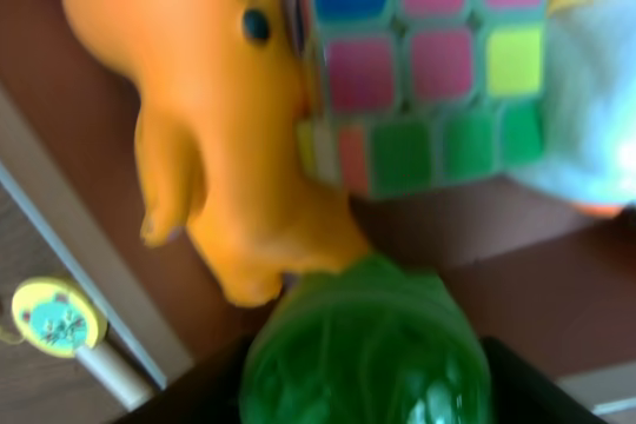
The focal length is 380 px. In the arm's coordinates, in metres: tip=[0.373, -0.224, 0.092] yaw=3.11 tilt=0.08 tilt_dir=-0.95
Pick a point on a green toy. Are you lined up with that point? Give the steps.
Green toy: pixel (362, 343)
Going straight down, the gripper lands at: (377, 207)
Gap right in the image ~ -0.001 m
Gap up in the image ~ 0.017 m (measured parallel to the ground, though from here the point appears below the landing spot)
Image right, in the arm's axes = (cos(yaw), sin(yaw)) = (cos(3.11), sin(3.11)) = (-1.000, 0.032)
Image up, in the arm's axes = (-sin(yaw), cos(yaw)) = (-0.032, -1.000)
Move = gap right * image right + gap up * image up = -0.001 * (-1.000, 0.032) + 0.017 * (-0.032, -1.000) = (0.000, -0.017) m
Target = tip + move = (0.373, -0.224) + (0.000, -0.017) = (0.373, -0.241) m
Length of the move = sqrt(0.000**2 + (-0.017)**2) = 0.017 m
Lined up (within 0.02 m)? 0.017 < 0.02, so yes
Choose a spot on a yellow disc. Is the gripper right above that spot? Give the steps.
Yellow disc: pixel (55, 317)
Going straight down, the gripper lands at: (377, 207)
Gap right in the image ~ -0.179 m
Gap up in the image ~ -0.071 m
Image right, in the arm's axes = (cos(yaw), sin(yaw)) = (cos(3.11), sin(3.11)) = (-1.000, 0.032)
Image up, in the arm's axes = (-sin(yaw), cos(yaw)) = (-0.032, -1.000)
Move = gap right * image right + gap up * image up = -0.179 * (-1.000, 0.032) + (-0.071) * (-0.032, -1.000) = (0.181, 0.065) m
Target = tip + move = (0.373, -0.224) + (0.181, 0.065) = (0.554, -0.159) m
Length of the move = sqrt(0.181**2 + 0.065**2) = 0.192 m
Lined up (within 0.02 m)? 0.192 >= 0.02, so no
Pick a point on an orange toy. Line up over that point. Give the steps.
Orange toy: pixel (227, 154)
Going straight down, the gripper lands at: (377, 207)
Gap right in the image ~ -0.043 m
Gap up in the image ~ 0.040 m
Image right, in the arm's axes = (cos(yaw), sin(yaw)) = (cos(3.11), sin(3.11)) = (-1.000, 0.032)
Image up, in the arm's axes = (-sin(yaw), cos(yaw)) = (-0.032, -1.000)
Move = gap right * image right + gap up * image up = -0.043 * (-1.000, 0.032) + 0.040 * (-0.032, -1.000) = (0.042, -0.041) m
Target = tip + move = (0.373, -0.224) + (0.042, -0.041) = (0.415, -0.265) m
Length of the move = sqrt(0.042**2 + (-0.041)**2) = 0.059 m
Lined up before moving (within 0.02 m)? 0.059 >= 0.02, so no
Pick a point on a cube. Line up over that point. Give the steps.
Cube: pixel (426, 94)
Going straight down, the gripper lands at: (377, 207)
Gap right in the image ~ 0.012 m
Gap up in the image ~ 0.059 m
Image right, in the arm's axes = (cos(yaw), sin(yaw)) = (cos(3.11), sin(3.11)) = (-1.000, 0.032)
Image up, in the arm's axes = (-sin(yaw), cos(yaw)) = (-0.032, -1.000)
Move = gap right * image right + gap up * image up = 0.012 * (-1.000, 0.032) + 0.059 * (-0.032, -1.000) = (-0.014, -0.059) m
Target = tip + move = (0.373, -0.224) + (-0.014, -0.059) = (0.359, -0.283) m
Length of the move = sqrt((-0.014)**2 + (-0.059)**2) = 0.061 m
Lined up before moving (within 0.02 m)? 0.061 >= 0.02, so no
